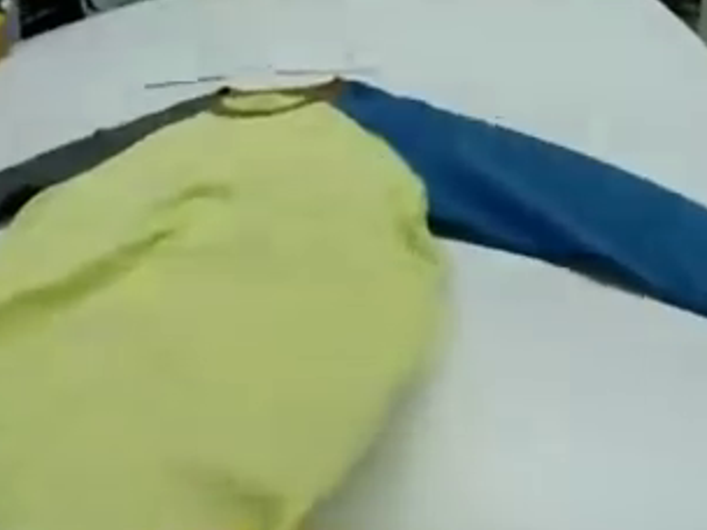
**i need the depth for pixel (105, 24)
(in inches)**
35.3 in

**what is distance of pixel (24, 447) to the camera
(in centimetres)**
18.4 cm

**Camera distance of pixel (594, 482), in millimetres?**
166 mm

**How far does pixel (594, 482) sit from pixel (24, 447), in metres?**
0.253 m

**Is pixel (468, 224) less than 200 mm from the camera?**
no

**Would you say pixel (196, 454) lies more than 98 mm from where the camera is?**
yes

